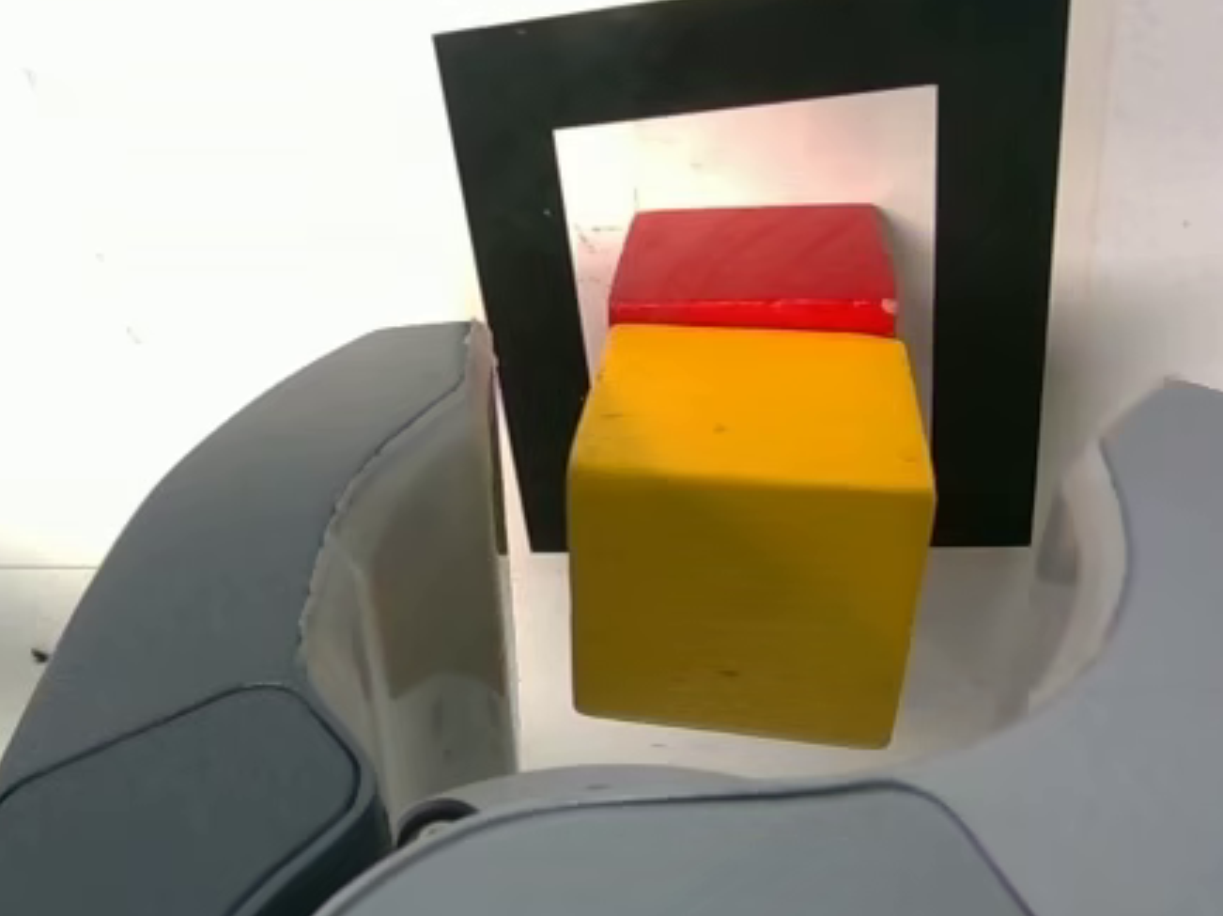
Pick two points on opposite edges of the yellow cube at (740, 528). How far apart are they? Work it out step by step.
Real size ≈ 4.1 cm
Edge pixels: (571, 512), (924, 547)
Size in the image = √((924 - 571)² + (547 - 512)²) = 355 px
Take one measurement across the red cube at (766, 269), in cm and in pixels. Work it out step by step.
Real size ≈ 4.0 cm
Edge pixels: (618, 269), (891, 269)
Size in the image = 891 - 618 = 273 px
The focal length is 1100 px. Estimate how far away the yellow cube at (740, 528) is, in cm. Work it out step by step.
Distance = focal length · real size / size in the image = 1100 · 4.1 / 355 = 12.7 cm
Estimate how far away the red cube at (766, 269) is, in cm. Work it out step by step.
Distance = focal length · real size / size in the image = 1100 · 4.0 / 273 = 16.1 cm
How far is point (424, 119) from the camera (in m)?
0.19
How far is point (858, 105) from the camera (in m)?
0.17
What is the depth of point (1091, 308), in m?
0.18
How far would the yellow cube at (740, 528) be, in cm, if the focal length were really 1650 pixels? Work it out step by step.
Distance = focal length · real size / size in the image = 1650 · 4.1 / 355 = 19.1 cm
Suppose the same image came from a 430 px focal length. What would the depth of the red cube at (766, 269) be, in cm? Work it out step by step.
Distance = focal length · real size / size in the image = 430 · 4.0 / 273 = 6.3 cm
